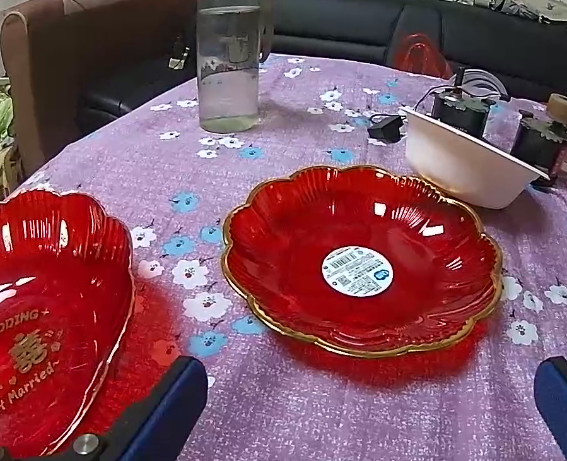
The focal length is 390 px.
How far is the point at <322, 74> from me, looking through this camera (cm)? About 54.4 cm
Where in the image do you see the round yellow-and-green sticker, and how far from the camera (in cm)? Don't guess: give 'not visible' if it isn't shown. not visible
